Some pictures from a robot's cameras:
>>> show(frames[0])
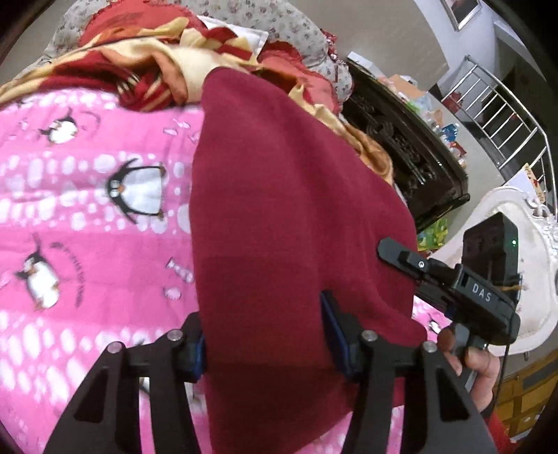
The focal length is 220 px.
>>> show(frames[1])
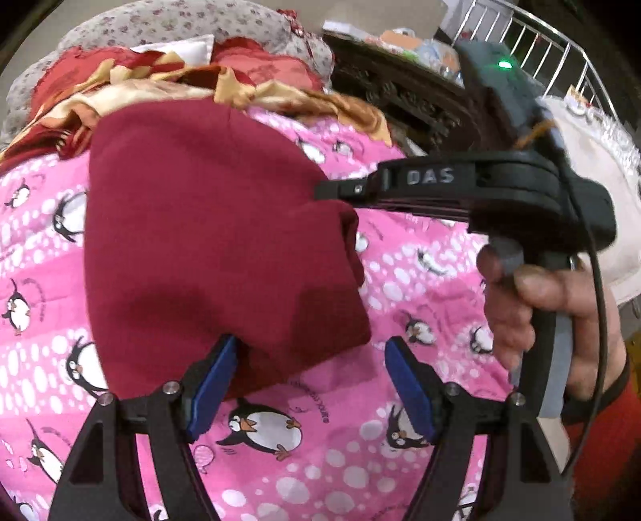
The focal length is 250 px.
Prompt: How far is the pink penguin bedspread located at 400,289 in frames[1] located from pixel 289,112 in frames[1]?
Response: Roughly 0.409m.

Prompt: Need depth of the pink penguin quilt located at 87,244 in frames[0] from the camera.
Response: Depth: 0.119m.

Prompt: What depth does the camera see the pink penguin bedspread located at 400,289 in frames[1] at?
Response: Roughly 0.261m.

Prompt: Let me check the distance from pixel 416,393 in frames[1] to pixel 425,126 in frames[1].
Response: Around 1.056m.

